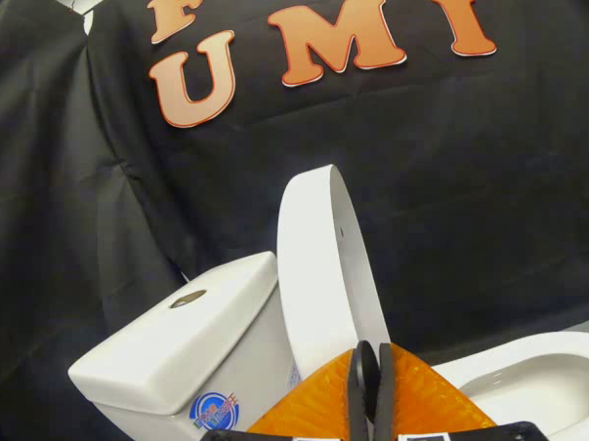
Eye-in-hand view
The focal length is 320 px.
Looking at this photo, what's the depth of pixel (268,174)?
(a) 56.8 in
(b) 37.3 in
(b) 37.3 in
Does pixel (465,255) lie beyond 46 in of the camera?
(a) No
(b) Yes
(a) No
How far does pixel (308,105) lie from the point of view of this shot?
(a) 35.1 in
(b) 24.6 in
(a) 35.1 in
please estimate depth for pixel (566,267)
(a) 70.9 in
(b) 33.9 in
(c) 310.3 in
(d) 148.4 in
(b) 33.9 in
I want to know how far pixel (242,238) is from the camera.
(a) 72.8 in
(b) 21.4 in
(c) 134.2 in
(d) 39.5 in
(d) 39.5 in
